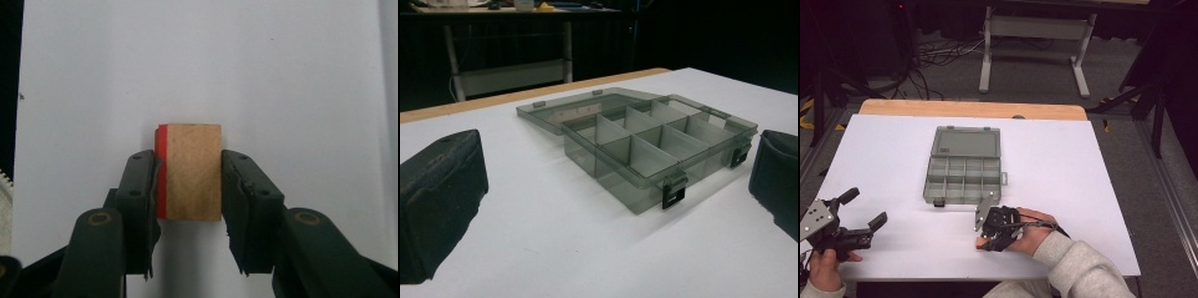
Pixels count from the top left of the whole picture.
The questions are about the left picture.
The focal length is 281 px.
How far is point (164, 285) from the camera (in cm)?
11.5
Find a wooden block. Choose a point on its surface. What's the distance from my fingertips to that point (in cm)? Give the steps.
Where the fingertips would meet: pixel (186, 170), depth ≈ 11.2 cm
Wooden block: pixel (188, 172), depth ≈ 8.7 cm
Ahead = object depth − fingertip depth = 8.7 − 11.2 = -2.5 cm
Right of the fingertips ≈ -0.1 cm
Down from the fingertips ≈ -0.1 cm
Distance = √(ahead² + right² + down²) = √((-2.5)² + (-0.1)² + (-0.1)²) = 2.5 cm
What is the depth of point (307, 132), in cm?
11.7
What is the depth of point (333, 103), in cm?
11.8
